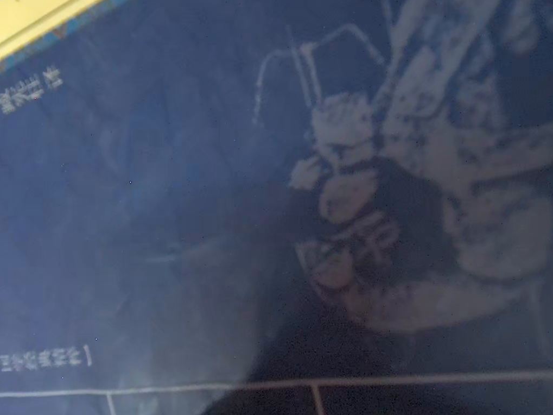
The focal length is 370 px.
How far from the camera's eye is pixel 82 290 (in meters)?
0.09

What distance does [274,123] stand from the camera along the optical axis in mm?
72

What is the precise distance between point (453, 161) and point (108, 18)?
74 millimetres

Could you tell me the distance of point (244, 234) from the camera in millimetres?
78

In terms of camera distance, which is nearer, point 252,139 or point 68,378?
point 252,139

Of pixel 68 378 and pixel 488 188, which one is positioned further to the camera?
pixel 68 378

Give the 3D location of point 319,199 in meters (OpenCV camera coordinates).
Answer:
(0.008, -0.002, 0.075)

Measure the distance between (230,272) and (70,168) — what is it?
0.05 m

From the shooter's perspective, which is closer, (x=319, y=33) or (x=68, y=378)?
(x=319, y=33)

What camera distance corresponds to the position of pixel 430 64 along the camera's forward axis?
0.07m

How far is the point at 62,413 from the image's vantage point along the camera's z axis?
0.10 m

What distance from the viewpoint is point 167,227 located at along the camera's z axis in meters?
0.08

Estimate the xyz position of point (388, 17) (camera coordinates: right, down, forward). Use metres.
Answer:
(0.018, -0.030, 0.065)

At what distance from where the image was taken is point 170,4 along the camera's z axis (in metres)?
0.07

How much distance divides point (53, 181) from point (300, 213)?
0.06 m

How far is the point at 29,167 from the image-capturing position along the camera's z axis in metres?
0.09

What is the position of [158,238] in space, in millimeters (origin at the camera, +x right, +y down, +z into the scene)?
(-28, 7, 82)

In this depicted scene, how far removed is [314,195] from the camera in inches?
2.93

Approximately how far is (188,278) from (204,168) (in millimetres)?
25

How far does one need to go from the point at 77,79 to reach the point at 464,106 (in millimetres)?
80
